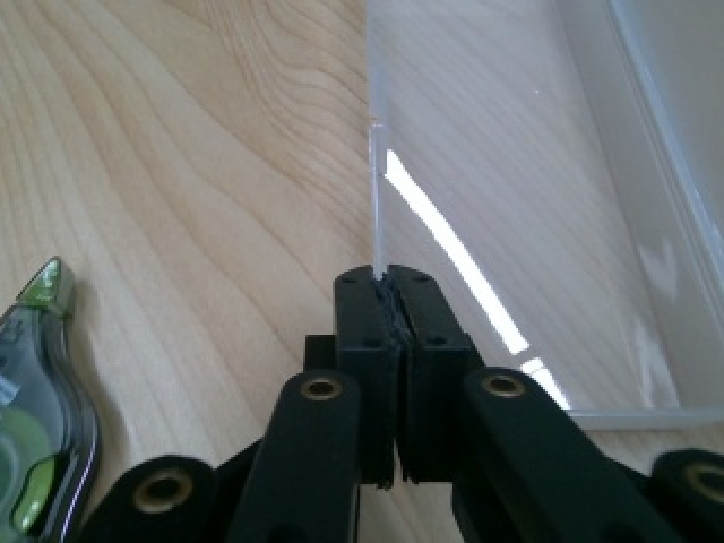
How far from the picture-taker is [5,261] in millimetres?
130

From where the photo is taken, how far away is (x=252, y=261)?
13.0 centimetres

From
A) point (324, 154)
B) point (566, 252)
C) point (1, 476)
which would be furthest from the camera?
point (324, 154)

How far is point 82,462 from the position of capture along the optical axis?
0.10 metres

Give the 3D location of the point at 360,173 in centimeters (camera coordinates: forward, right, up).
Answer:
(14.3, -0.1, 2.9)

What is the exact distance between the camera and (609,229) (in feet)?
0.40

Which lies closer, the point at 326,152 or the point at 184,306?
the point at 184,306

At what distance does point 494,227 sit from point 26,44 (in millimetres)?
177

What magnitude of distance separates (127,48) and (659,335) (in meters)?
0.18

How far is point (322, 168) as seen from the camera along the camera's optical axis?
14.4cm

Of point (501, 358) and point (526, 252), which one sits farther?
point (526, 252)

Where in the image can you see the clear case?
(539, 170)

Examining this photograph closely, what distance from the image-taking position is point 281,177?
14.3 centimetres

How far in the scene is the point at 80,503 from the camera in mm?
97

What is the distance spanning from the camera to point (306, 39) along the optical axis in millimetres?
170

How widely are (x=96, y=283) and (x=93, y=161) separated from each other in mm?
43

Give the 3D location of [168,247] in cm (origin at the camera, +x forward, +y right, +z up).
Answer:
(13.2, -5.3, 0.7)

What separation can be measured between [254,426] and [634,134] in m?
0.13
